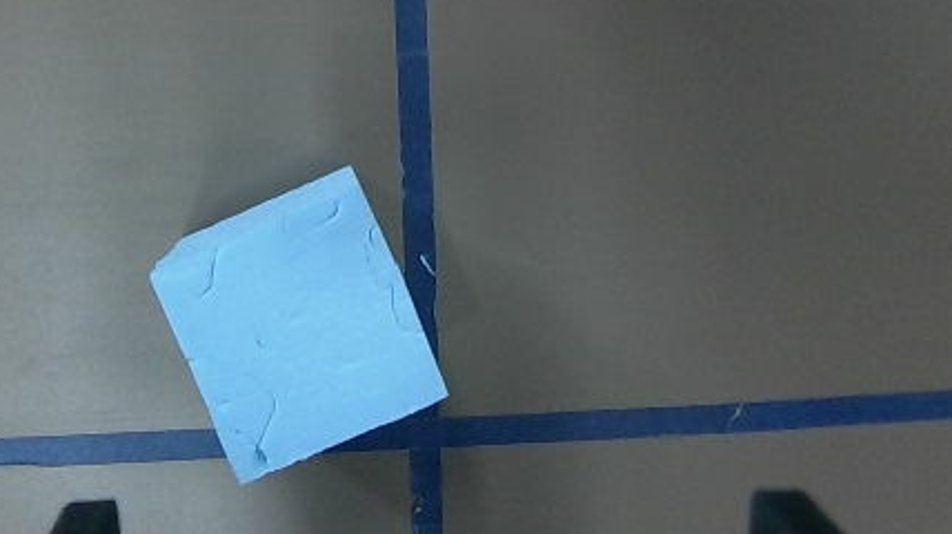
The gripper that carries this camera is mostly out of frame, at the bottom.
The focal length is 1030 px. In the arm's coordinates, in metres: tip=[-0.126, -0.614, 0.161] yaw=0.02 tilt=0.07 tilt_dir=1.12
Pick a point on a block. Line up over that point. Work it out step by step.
Block: pixel (301, 323)
Where the gripper would land: (386, 350)
Gap right in the image ~ -0.022 m
Gap up in the image ~ 0.007 m
Image right, in the arm's axes = (cos(yaw), sin(yaw)) = (cos(0.02), sin(0.02)) = (1.000, 0.020)
Image up, in the arm's axes = (-sin(yaw), cos(yaw)) = (-0.020, 1.000)
Move = gap right * image right + gap up * image up = -0.022 * (1.000, 0.020) + 0.007 * (-0.020, 1.000) = (-0.022, 0.007) m
Target = tip + move = (-0.126, -0.614) + (-0.022, 0.007) = (-0.148, -0.607) m
Length of the move = sqrt((-0.022)**2 + 0.007**2) = 0.023 m
Already lined up (within 0.02 m)? 0.023 >= 0.02, so no
